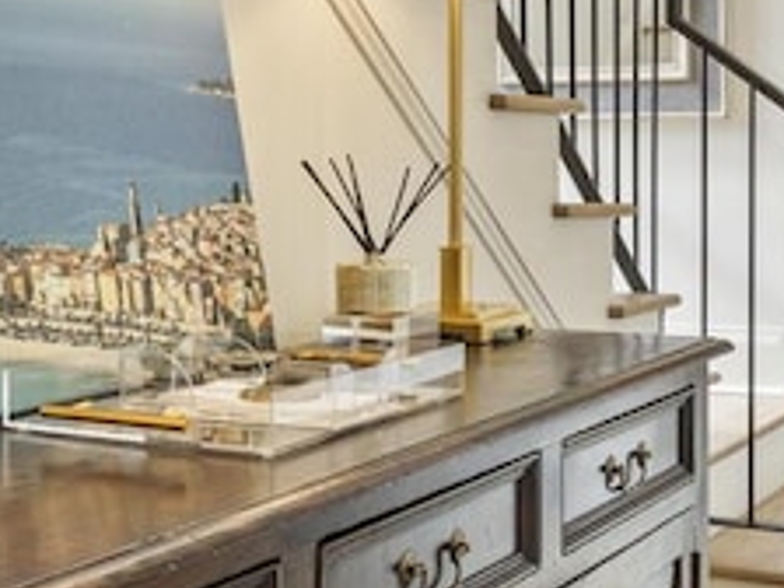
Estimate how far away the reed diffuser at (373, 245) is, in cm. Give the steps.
Endpoints: (348, 154), (347, 323)
Actual size ≈ 21.7 cm
Size in pixels = √((348 - 347)² + (323 - 154)²) = 169 px
Focal length ≈ 1760 px
Distance = focal length × actual size / size in pixels = 1760 × 21.7 / 169 = 226.0 cm
